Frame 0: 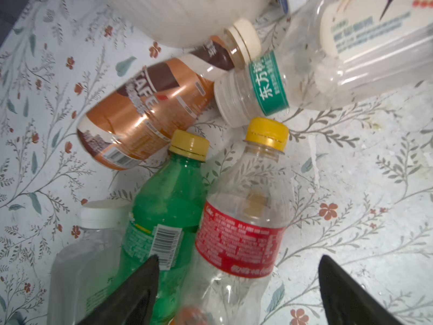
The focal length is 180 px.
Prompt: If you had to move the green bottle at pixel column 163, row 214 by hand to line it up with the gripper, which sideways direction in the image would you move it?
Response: right

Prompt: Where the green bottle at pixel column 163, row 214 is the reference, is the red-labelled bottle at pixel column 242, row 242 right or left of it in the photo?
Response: right

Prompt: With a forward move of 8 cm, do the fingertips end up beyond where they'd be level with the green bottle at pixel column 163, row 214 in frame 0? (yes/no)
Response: yes

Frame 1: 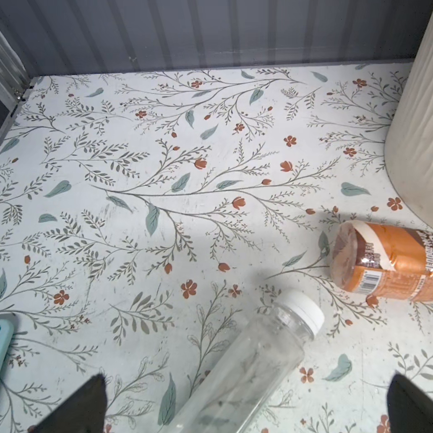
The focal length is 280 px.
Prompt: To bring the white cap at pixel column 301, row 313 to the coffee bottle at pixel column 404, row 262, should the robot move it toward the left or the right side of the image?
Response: right

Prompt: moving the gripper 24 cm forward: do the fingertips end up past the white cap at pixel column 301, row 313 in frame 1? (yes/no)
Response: yes

